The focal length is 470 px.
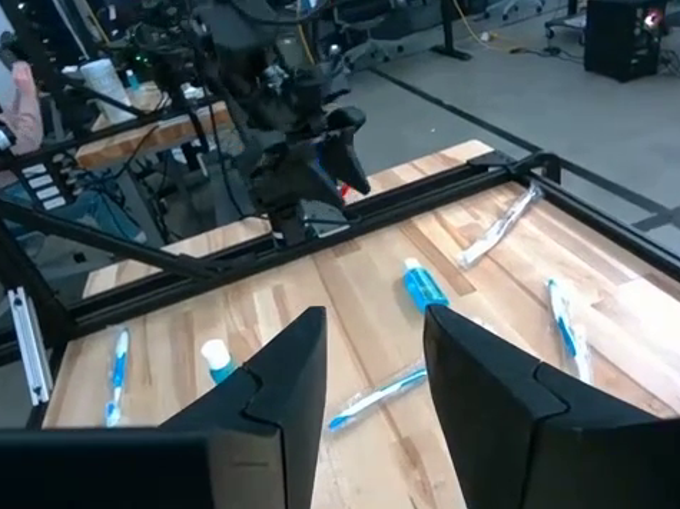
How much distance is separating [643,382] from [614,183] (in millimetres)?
2091

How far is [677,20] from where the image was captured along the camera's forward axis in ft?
9.701

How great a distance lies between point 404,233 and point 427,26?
507.7 cm

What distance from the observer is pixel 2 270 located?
1.930 ft

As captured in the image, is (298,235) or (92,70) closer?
(298,235)

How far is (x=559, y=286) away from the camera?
1.737 ft

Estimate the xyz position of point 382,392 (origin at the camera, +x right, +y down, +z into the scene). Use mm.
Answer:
(43, 137, 464)

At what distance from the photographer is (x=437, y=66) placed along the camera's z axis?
442.7 cm

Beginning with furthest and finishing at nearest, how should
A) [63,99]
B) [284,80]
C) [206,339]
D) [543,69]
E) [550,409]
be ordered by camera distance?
1. [543,69]
2. [63,99]
3. [206,339]
4. [284,80]
5. [550,409]

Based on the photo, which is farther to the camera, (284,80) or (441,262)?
(441,262)

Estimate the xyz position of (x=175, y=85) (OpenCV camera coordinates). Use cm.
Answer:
(-52.8, -54.3, 148.7)

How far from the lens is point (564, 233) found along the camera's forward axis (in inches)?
24.14

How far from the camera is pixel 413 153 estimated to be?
9.695ft

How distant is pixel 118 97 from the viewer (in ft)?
5.387

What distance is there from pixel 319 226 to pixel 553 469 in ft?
2.200

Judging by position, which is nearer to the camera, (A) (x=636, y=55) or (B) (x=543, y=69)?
(A) (x=636, y=55)

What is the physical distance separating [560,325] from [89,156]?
1.523 m

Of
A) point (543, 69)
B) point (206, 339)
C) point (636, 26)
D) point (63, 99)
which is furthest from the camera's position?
point (543, 69)

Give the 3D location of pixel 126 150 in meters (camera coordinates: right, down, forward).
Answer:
(-0.700, -0.340, 1.523)

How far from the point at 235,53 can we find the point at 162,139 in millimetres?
1223

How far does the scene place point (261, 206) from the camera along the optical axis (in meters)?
0.654

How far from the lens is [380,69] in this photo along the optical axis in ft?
15.822

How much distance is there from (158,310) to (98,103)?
135.6 cm
